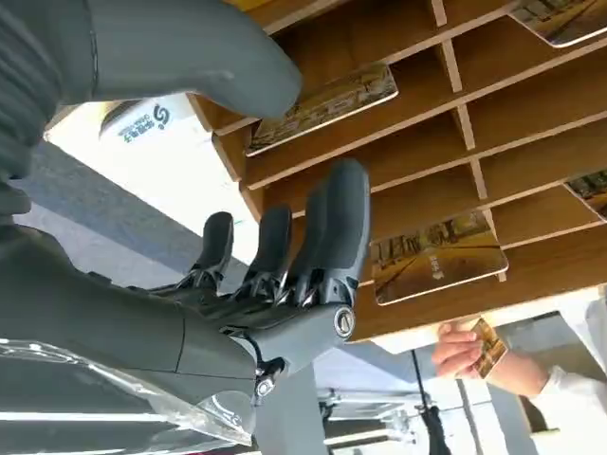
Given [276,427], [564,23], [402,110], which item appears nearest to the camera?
[564,23]

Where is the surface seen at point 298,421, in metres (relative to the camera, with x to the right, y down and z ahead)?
(-0.015, 0.548, 1.151)

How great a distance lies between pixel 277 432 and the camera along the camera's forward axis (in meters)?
1.123

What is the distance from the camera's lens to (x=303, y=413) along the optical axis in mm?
1165

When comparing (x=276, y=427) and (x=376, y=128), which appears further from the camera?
(x=276, y=427)

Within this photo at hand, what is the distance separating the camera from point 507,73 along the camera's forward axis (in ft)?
0.480

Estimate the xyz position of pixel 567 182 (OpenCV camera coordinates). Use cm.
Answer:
(10.7, -1.8, 16.6)

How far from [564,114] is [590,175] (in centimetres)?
2.8

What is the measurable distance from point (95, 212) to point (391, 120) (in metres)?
1.421

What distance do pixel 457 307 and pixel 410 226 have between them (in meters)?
0.056

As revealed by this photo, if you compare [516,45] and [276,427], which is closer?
[516,45]

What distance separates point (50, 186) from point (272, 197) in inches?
50.54

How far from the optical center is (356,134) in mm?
164

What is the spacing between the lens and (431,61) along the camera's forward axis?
0.552 feet

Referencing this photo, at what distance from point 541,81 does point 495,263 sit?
80mm

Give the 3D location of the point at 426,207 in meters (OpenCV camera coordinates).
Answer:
(0.056, -0.009, 0.187)

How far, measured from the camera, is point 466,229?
0.564ft

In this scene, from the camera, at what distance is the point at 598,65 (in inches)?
6.32

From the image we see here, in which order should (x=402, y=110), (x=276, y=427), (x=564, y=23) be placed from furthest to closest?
(x=276, y=427), (x=402, y=110), (x=564, y=23)

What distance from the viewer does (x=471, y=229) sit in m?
0.171

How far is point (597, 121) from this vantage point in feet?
0.566

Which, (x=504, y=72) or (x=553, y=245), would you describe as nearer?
(x=504, y=72)
